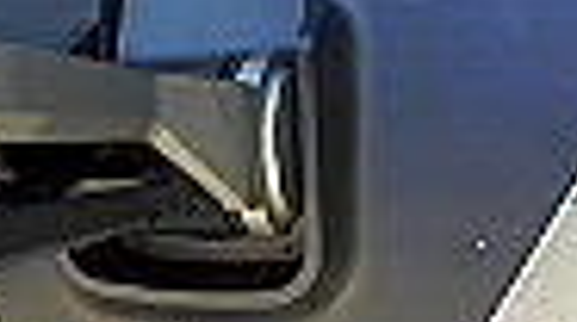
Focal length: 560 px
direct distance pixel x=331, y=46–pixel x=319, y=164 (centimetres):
8.6
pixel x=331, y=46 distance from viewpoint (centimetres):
40.3
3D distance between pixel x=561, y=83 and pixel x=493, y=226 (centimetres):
10.3
